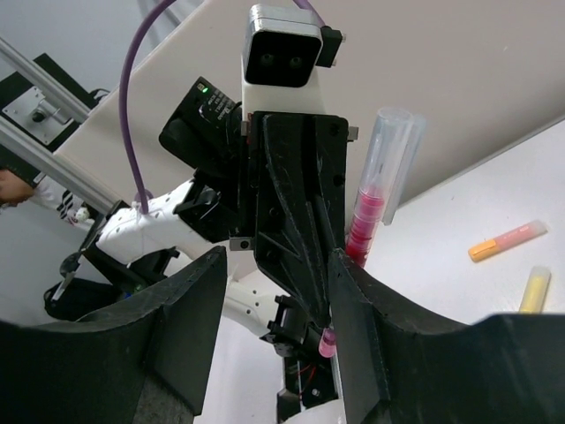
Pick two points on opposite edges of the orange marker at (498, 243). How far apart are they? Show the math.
Real size ≈ 12.1 cm
Endpoints: (470, 256), (543, 225)
Size in the image = √((543 − 470)² + (256 − 225)²) = 79 px
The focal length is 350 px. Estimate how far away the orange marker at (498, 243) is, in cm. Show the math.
Distance = focal length × real size / size in the image = 350 × 12.1 / 79 = 53.6 cm
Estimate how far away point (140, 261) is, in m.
0.50
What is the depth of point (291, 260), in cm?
21.0
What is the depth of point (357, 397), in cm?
8.6
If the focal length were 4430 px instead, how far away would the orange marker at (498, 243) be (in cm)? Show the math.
Distance = focal length × real size / size in the image = 4430 × 12.1 / 79 = 678.5 cm
